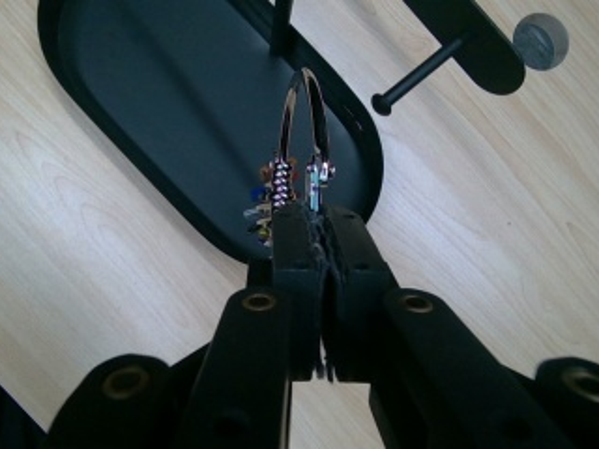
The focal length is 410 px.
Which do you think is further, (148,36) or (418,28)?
(418,28)

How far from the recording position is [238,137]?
1.062ft

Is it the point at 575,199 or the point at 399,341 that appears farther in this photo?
the point at 575,199

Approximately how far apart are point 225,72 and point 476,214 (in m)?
0.24

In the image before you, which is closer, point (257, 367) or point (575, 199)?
point (257, 367)

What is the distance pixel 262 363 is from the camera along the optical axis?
0.199ft

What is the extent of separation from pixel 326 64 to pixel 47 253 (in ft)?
0.88

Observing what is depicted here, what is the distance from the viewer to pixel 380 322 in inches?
3.12

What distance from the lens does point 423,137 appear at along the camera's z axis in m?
0.34

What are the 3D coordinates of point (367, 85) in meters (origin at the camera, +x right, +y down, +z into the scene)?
(0.056, -0.115, 0.338)

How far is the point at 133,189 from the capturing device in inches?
12.45

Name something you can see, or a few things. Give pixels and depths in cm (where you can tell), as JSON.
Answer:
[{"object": "peg", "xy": [422, 77], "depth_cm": 15.2}, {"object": "key ring", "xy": [309, 113]}]

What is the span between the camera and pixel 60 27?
1.007 ft

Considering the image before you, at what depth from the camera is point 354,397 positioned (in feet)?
1.09

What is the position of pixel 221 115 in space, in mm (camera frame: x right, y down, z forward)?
(-62, -88, 323)

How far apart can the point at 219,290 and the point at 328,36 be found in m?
0.23

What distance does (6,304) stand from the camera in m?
0.31

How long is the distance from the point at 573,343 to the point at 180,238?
0.34m
